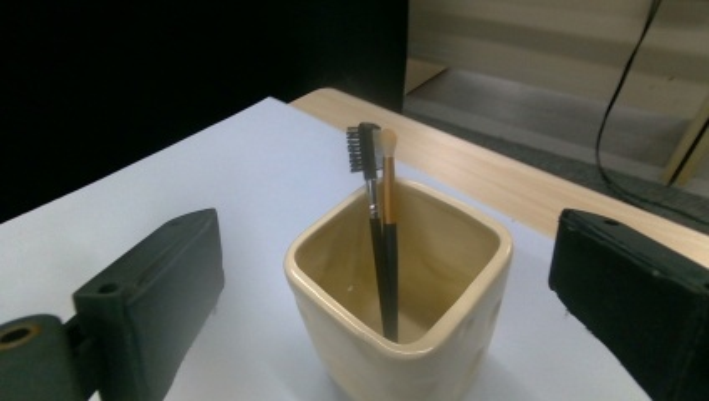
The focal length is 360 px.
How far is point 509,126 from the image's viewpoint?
153.3cm

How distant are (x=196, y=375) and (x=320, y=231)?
0.15 metres

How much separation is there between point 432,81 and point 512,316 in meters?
1.85

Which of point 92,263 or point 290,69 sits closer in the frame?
point 92,263

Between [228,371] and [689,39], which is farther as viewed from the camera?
[689,39]

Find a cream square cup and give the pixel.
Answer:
[402, 333]

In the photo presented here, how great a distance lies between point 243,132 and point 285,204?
167 mm

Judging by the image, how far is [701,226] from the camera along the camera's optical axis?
3.438 ft

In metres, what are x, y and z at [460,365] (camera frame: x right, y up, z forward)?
(0.048, -0.075, 0.163)

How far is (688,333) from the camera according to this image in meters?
0.06

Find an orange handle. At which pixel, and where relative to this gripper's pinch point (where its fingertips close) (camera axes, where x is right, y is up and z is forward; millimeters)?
(388, 208), offset (9, 2, 77)

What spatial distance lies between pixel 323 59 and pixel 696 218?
1187mm

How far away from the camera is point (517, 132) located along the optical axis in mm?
1486

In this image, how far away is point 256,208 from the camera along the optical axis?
0.36m

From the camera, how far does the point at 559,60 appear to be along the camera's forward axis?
1.19 metres

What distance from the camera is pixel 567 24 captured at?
111.2cm

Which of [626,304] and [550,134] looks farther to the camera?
[550,134]

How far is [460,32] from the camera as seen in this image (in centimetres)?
136.9

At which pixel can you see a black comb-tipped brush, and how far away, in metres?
(373, 226), 0.191 metres

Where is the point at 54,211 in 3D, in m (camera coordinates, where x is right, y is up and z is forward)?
(-0.332, -0.013, 0.399)
